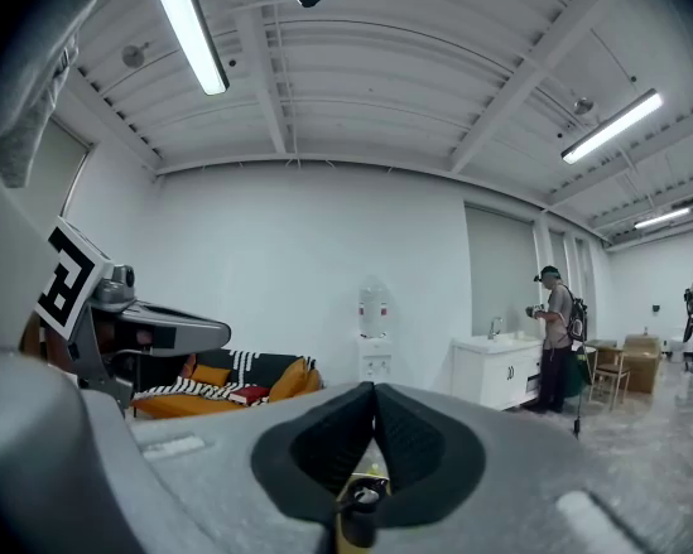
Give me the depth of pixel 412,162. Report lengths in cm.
192.7 cm

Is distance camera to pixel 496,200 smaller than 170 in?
yes

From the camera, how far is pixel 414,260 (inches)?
75.8 in

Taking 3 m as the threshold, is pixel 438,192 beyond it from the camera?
no

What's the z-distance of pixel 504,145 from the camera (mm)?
1490 mm

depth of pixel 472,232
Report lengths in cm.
212.3 cm

